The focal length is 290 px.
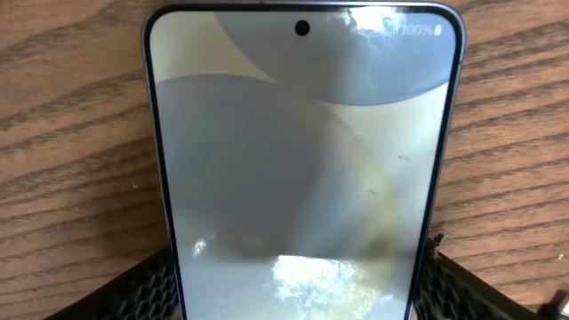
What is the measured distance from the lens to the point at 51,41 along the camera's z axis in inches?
2.93

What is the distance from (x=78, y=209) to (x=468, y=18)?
4.90 inches

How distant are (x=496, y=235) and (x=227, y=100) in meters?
0.095

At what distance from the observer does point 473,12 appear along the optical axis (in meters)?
0.072

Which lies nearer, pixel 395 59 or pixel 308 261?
pixel 395 59

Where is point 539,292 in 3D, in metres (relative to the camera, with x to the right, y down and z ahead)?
(0.090, 0.047, 0.102)

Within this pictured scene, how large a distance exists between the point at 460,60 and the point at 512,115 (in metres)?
0.030

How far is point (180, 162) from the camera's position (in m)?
0.075

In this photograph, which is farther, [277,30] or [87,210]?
[87,210]

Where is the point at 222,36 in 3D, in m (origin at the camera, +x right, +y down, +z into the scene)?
(-0.014, -0.028, 0.065)

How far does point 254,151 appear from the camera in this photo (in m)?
0.074

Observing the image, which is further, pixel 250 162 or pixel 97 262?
pixel 97 262

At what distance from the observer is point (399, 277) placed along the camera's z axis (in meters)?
0.088

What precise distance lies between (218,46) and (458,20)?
54 millimetres

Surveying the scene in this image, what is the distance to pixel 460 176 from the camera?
0.087 meters

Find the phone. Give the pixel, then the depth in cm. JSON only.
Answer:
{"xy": [302, 160], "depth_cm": 7.5}

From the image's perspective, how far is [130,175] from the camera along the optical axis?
0.087 meters

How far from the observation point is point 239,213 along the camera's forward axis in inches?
3.17
